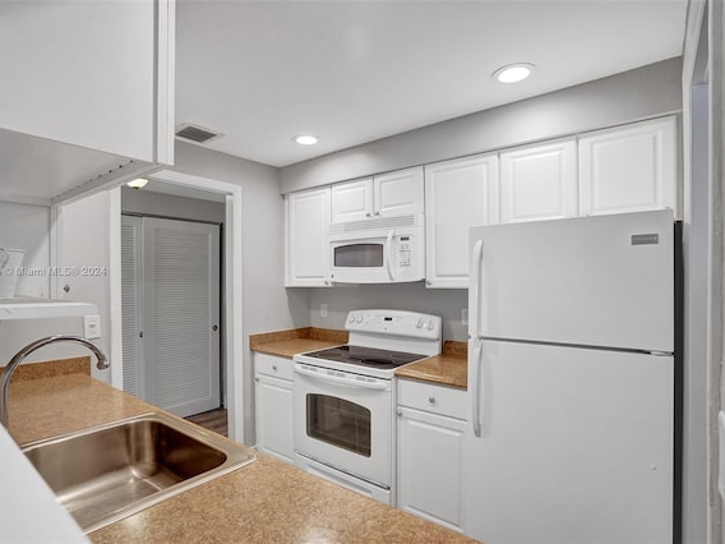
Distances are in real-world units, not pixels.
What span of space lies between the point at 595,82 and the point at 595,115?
16cm

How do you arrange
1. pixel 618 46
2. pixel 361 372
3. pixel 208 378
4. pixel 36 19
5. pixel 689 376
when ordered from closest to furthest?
pixel 36 19 < pixel 689 376 < pixel 618 46 < pixel 361 372 < pixel 208 378

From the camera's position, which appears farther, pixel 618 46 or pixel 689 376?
pixel 618 46

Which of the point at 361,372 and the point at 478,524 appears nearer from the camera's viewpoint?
the point at 478,524

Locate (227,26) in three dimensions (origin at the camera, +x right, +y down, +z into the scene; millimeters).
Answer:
(-521, -949, 1569)

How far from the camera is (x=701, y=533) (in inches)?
53.5

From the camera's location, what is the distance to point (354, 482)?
8.23 feet

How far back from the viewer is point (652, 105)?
1.91 meters

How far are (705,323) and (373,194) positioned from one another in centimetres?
204

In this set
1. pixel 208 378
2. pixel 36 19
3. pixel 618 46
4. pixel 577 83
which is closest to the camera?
pixel 36 19

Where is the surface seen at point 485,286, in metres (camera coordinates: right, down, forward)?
(0.57, 0.07, 1.90)

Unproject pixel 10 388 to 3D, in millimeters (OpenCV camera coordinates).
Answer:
(-1488, 494, 1692)

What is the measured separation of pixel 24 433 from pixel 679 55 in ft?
9.46

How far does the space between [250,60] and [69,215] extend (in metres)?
1.17

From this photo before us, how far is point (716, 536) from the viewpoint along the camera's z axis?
43 centimetres

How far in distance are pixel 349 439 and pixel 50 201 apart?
2034 mm

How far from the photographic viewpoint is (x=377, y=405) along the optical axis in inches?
95.0

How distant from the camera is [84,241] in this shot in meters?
2.04

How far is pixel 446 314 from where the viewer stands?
2.85m

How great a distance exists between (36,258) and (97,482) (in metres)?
1.05

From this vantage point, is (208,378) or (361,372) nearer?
(361,372)

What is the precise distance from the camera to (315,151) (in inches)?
123

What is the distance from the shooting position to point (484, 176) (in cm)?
244
